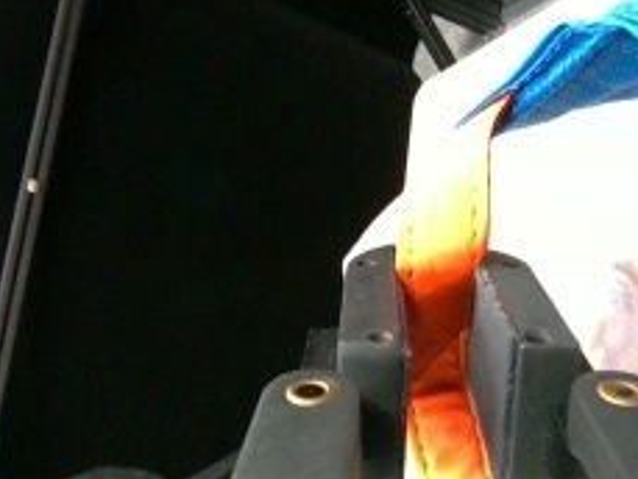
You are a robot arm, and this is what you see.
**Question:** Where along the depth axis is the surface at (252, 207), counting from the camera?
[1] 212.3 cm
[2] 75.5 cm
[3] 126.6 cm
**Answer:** 3

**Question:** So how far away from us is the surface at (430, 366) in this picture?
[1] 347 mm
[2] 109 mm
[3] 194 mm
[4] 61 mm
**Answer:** 2

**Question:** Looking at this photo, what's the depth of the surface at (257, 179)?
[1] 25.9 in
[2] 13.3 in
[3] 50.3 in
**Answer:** 3

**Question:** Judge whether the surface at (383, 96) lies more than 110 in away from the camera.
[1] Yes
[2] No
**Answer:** 2

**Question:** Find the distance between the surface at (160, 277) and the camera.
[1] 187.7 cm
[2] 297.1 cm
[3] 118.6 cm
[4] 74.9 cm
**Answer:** 3

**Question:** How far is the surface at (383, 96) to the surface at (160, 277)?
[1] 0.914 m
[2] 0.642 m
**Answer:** 2

